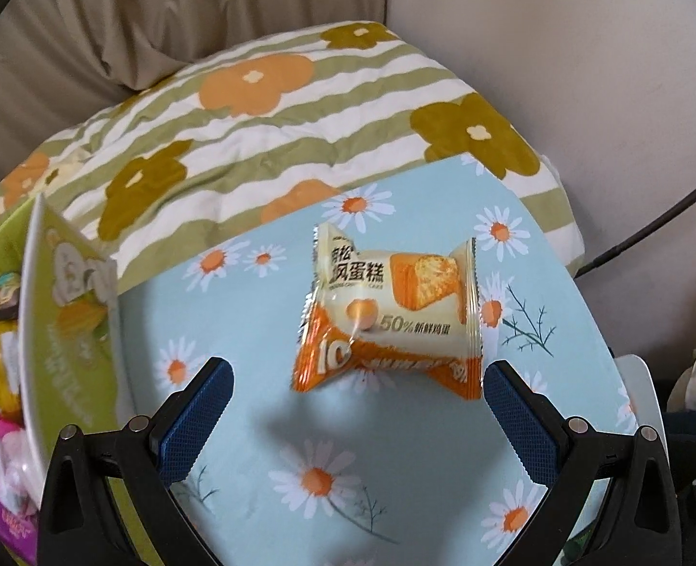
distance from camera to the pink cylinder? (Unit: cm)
not in frame
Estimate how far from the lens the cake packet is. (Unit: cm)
approximately 15.6cm
